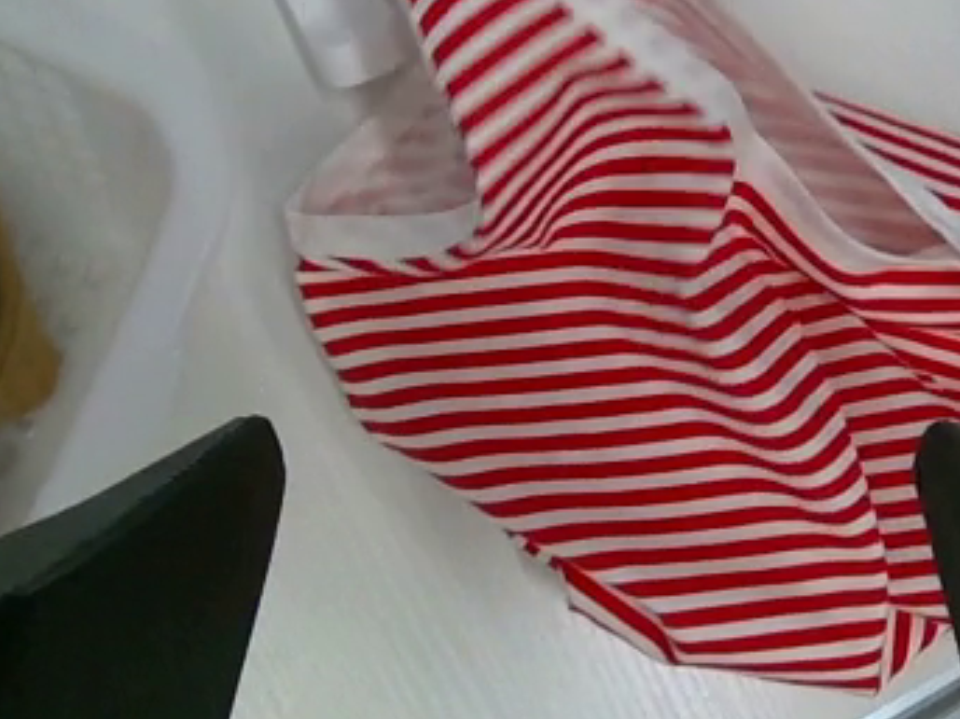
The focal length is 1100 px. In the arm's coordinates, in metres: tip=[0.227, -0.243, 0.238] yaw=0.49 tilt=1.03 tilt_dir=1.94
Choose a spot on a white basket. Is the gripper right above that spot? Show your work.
White basket: at (93, 135)
Spot straight below the gripper: (495, 467)
Gap right in the image ~ -0.110 m
Gap up in the image ~ 0.083 m
Image right, in the arm's axes = (cos(yaw), sin(yaw)) = (cos(0.49), sin(0.49)) = (0.882, 0.471)
Image up, in the arm's axes = (-sin(yaw), cos(yaw)) = (-0.471, 0.882)
Move = gap right * image right + gap up * image up = -0.110 * (0.882, 0.471) + 0.083 * (-0.471, 0.882) = (-0.136, 0.021) m
Target = tip + move = (0.227, -0.243) + (-0.136, 0.021) = (0.091, -0.222) m
Length of the move = sqrt((-0.136)**2 + 0.021**2) = 0.138 m
Lined up (within 0.02 m)? 0.138 >= 0.02, so no
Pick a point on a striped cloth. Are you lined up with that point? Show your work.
Striped cloth: at (670, 303)
Spot straight below the gripper: (495, 467)
Gap right in the image ~ 0.048 m
Gap up in the image ~ 0.048 m
Image right, in the arm's axes = (cos(yaw), sin(yaw)) = (cos(0.49), sin(0.49)) = (0.882, 0.471)
Image up, in the arm's axes = (-sin(yaw), cos(yaw)) = (-0.471, 0.882)
Move = gap right * image right + gap up * image up = 0.048 * (0.882, 0.471) + 0.048 * (-0.471, 0.882) = (0.020, 0.065) m
Target = tip + move = (0.227, -0.243) + (0.020, 0.065) = (0.247, -0.178) m
Length of the move = sqrt(0.020**2 + 0.065**2) = 0.068 m
Lined up (within 0.02 m)? 0.068 >= 0.02, so no
